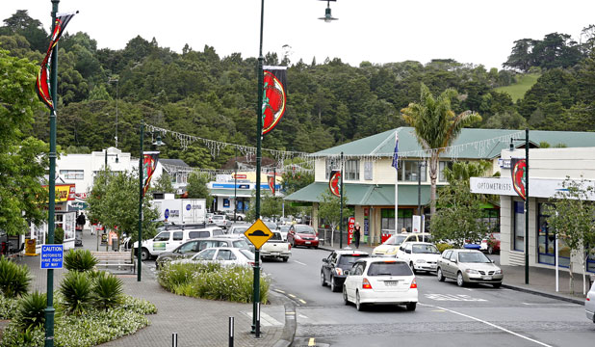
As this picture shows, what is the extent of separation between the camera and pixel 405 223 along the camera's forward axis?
55844 mm

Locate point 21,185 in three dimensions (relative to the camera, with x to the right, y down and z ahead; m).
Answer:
(-9.17, 0.40, 22.23)

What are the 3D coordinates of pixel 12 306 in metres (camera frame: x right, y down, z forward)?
(-7.14, 3.31, 16.72)

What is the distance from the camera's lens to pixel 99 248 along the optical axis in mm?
46594

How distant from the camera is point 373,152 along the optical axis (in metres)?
55.4

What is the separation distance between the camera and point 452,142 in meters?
48.2

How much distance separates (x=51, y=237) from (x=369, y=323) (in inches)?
349

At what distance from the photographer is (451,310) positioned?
66.6 ft

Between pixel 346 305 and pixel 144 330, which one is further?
pixel 346 305

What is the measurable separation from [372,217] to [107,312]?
133ft

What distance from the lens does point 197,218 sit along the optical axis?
48.1m

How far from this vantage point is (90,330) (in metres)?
14.9

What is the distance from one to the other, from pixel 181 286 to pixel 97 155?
5250cm

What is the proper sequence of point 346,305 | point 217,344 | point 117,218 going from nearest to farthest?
point 217,344 → point 346,305 → point 117,218

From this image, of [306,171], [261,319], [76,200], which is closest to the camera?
[261,319]

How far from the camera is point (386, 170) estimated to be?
56.6 meters

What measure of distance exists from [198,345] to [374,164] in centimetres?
4332

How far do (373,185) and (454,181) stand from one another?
56.8 feet

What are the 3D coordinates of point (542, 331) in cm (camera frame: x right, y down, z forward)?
(609, 391, 1662)

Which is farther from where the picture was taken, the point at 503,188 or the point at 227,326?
the point at 503,188

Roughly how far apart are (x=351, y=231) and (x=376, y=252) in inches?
508

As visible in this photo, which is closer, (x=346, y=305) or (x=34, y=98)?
(x=34, y=98)

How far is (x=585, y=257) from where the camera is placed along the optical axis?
2486 centimetres
